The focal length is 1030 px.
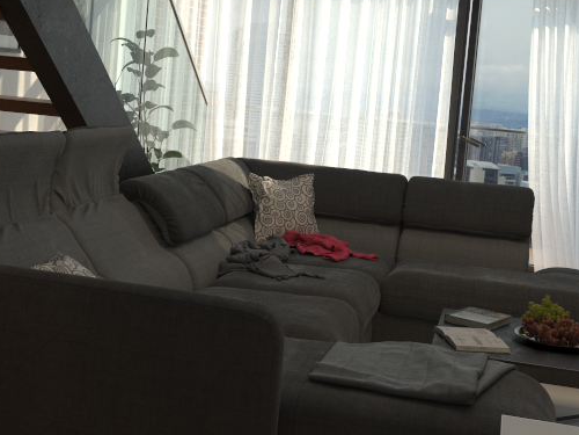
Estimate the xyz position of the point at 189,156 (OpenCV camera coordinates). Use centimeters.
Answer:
(-53, -33, 546)

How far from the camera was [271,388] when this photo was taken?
8.59ft

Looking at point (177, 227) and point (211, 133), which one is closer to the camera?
point (177, 227)

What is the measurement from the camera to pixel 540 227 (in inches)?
257

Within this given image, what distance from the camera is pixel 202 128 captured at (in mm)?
5622

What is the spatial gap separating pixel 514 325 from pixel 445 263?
0.91 meters

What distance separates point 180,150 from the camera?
17.4 ft

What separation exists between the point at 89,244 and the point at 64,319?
0.87 m

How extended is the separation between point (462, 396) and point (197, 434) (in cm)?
69

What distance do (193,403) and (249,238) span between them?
2.38 meters

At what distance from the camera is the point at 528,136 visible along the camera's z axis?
661cm

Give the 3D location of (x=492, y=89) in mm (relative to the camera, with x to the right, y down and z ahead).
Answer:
(1420, -892, 7174)

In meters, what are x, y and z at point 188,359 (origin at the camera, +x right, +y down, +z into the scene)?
(-0.26, 0.36, 2.63)

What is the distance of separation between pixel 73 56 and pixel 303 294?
1271 mm

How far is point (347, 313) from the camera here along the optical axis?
3.81 metres

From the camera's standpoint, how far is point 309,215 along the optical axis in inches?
206

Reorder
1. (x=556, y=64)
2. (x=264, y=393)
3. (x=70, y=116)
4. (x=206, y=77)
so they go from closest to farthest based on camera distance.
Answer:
(x=264, y=393)
(x=70, y=116)
(x=556, y=64)
(x=206, y=77)

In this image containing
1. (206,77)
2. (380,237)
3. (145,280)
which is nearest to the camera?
(145,280)

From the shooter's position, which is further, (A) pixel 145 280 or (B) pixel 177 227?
(B) pixel 177 227

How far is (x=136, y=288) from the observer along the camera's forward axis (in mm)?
2685

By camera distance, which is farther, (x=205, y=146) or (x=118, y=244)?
(x=205, y=146)

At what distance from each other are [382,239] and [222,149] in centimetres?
220

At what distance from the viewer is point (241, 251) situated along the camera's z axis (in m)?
4.58
